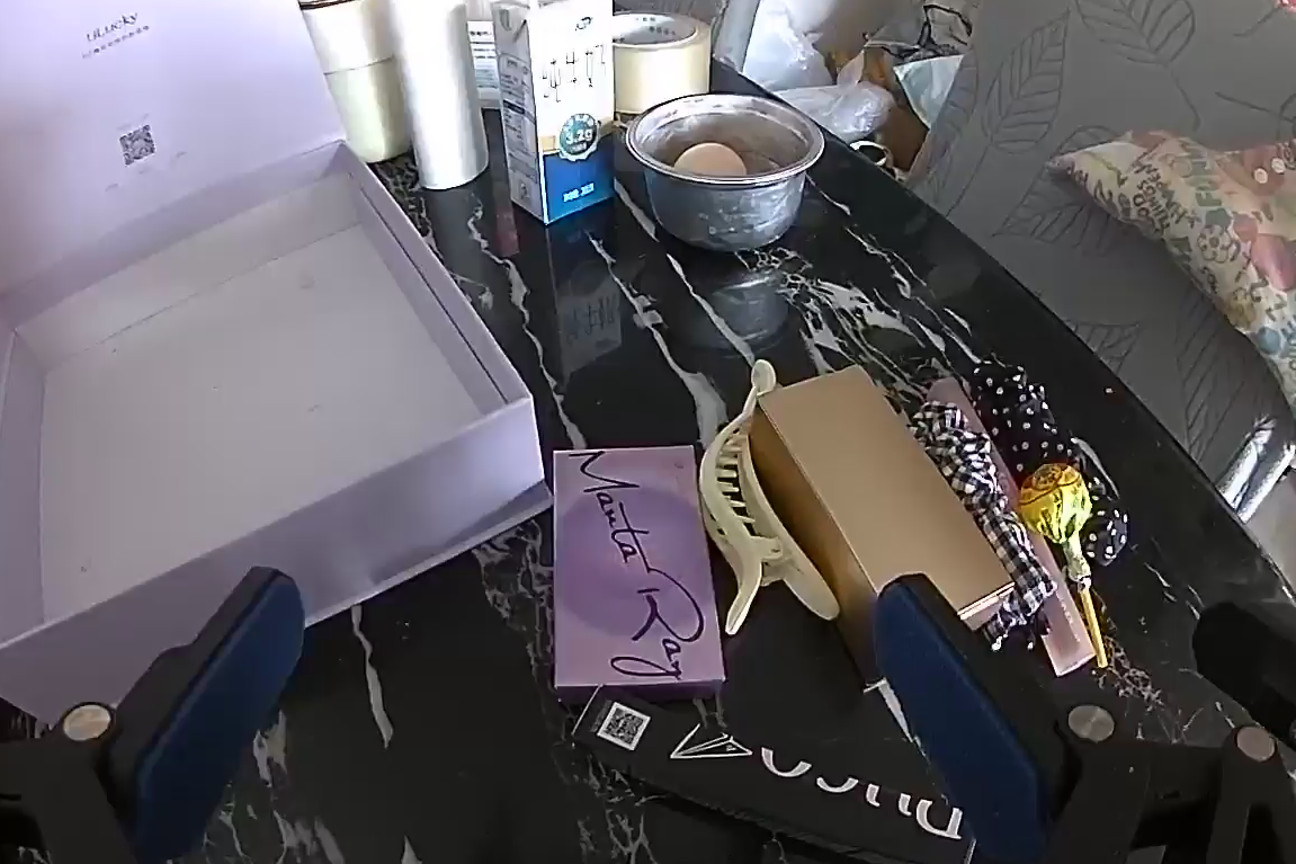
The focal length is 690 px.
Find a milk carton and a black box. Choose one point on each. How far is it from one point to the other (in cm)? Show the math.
Milk carton: pixel (555, 106), depth ≈ 32.7 cm
Black box: pixel (788, 771), depth ≈ 15.6 cm
Offset across the image ≈ 24.8 cm
Depth offset = 32.7 - 15.6 = 17.1 cm
Straight-line distance = sqrt(offset across the image^2 + depth offset^2) = sqrt(24.8^2 + 17.1^2) = 30.1 cm
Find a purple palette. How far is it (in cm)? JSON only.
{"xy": [635, 568], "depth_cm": 21.3}
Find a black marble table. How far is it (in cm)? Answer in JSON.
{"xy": [449, 738], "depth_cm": 19.1}
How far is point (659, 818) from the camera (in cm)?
17.1
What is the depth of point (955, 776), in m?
0.072
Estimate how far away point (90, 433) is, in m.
0.279
